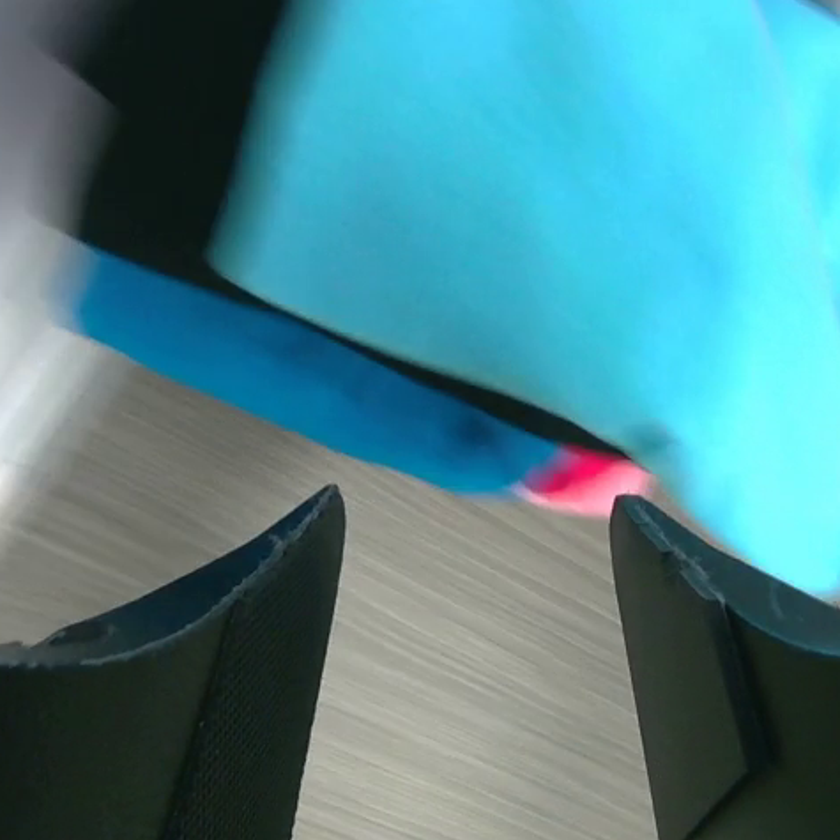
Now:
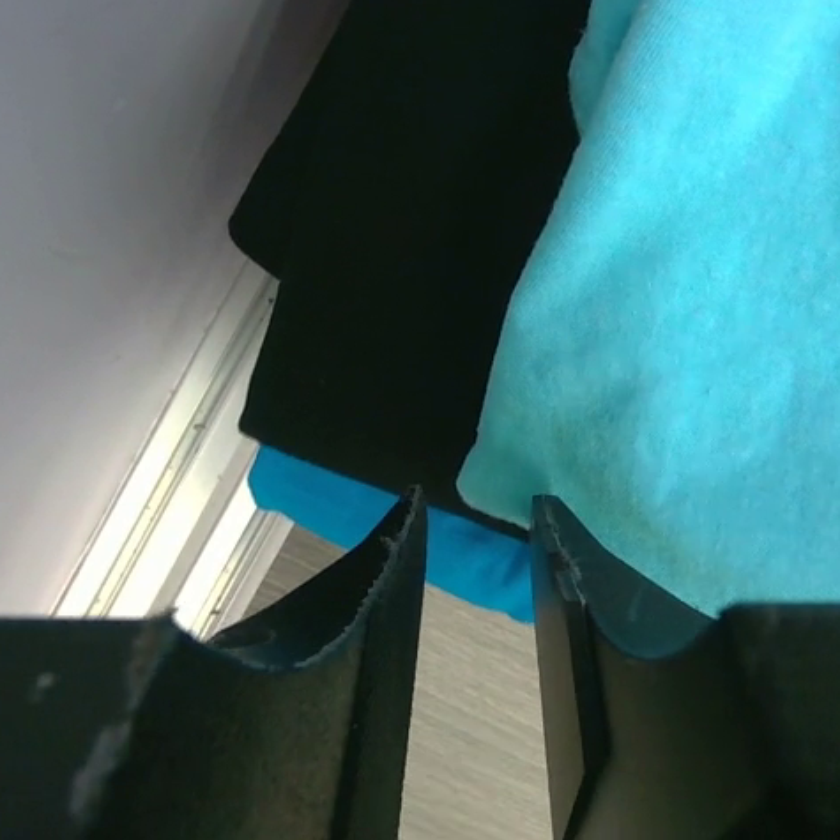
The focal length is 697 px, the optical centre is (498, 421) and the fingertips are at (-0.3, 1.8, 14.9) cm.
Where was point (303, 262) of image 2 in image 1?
[125, 84]
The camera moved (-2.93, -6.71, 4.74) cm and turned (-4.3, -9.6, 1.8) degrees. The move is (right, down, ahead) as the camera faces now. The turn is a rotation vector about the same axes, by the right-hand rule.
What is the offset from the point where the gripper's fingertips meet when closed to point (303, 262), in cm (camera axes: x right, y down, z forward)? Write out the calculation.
Match in image 1: (125, 84)
Lens distortion: small
Without the rotation = (125, 84) rotated by (4.3, 9.6, -1.8) degrees = (243, 55)
Disparity in y = 55 - 262 = -207 px
Pixels from centre = 55 - 421 = -366 px
Depth = (focal length * move down - pixels from centre * move ahead) / disparity = (697 * (-6.71) - (-366) * 4.74) / (-207) = (-4676.87 - (-1734.84)) / (-207) = -2942.03 / (-207) = 14.2 cm
Right of the camera = (x - centre x) * depth / focal length = (303 - 498) * 14.2 / 697 = -4.0 cm
Down from the camera = (y - centre y) * depth / focal length = (262 - 421) * 14.2 / 697 = -3.2 cm
Offset = (right, down, depth) - fingertips = (-4.0, -3.2, 14.2) - (-0.3, 1.8, 14.9) = (-3.7, -5.0, -0.7) cm
Is that point where the fingertips would close? no
